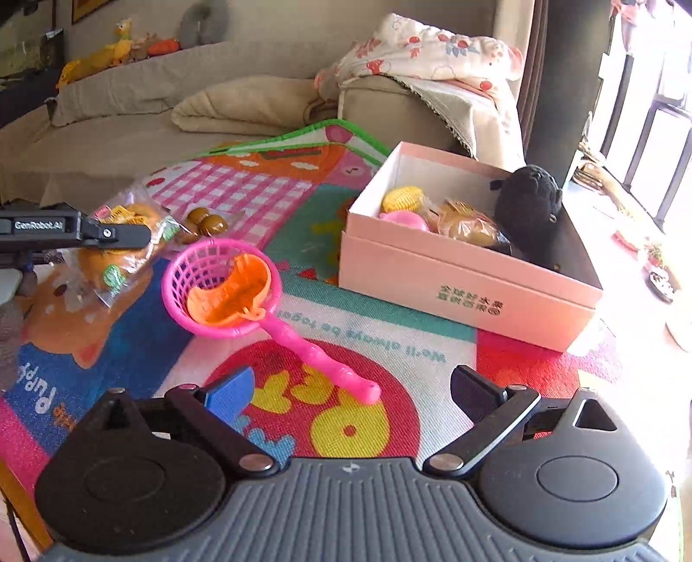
How far apart are pixel (157,155) and the beige sofa seen at (129,129) in real space, point to point? Tell me briefly. (Use 'skip' if it's out of view.)
46.9 cm or so.
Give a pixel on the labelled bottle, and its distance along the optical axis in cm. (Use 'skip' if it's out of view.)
skip
Identify the one closer to the camera: the black plush or pixel (277,68). Tell me briefly. (Use 'skip' if it's out of view.)
The black plush is in front.
